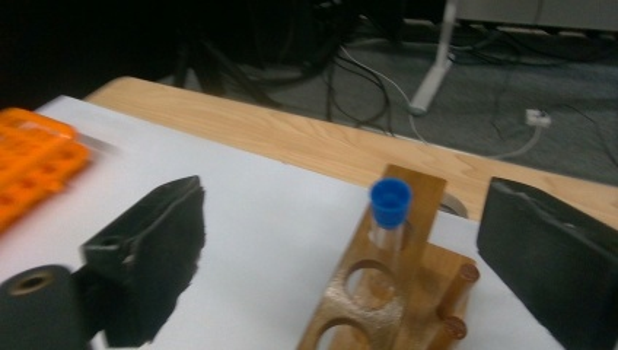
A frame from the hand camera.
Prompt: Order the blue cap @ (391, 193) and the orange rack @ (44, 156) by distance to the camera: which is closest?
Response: the blue cap

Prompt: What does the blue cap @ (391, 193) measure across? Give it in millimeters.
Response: 15 mm

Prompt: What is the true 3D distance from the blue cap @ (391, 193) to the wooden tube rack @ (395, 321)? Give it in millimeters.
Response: 54 mm

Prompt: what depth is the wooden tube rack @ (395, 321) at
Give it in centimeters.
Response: 13 cm

